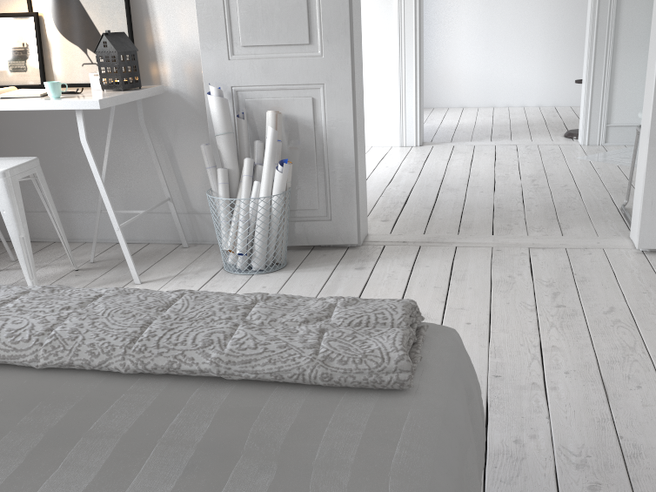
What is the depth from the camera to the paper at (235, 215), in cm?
347.0
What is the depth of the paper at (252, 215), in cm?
346.8
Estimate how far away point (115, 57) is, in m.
3.312
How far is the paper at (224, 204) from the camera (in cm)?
346.4
